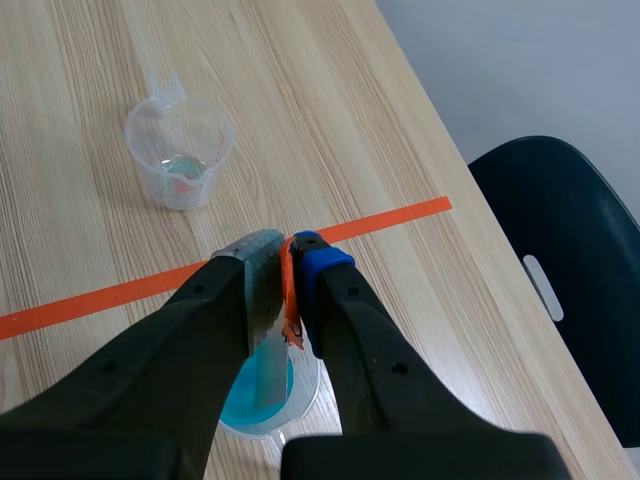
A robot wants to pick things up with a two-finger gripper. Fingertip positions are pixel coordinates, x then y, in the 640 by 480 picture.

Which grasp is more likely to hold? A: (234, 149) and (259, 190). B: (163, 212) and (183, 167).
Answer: B

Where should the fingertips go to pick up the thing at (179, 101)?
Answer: [[201, 150], [241, 151]]

